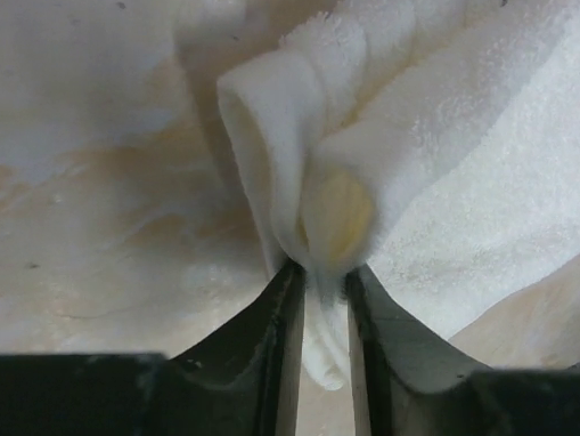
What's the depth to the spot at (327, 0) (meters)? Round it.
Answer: 0.11 m
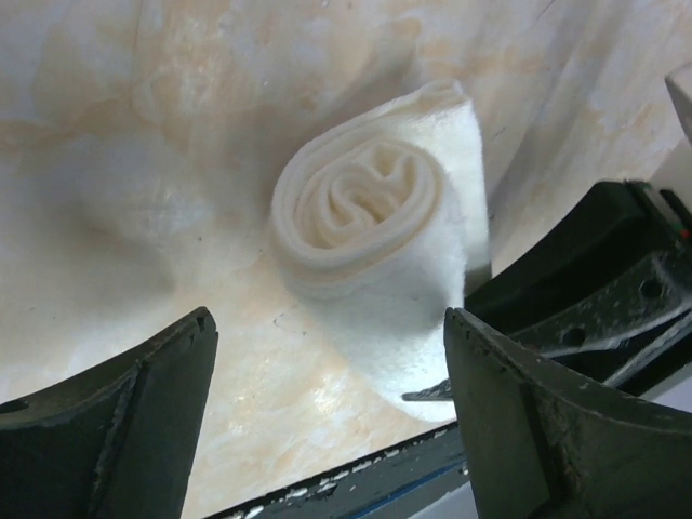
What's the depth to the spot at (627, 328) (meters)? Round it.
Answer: 0.17 m
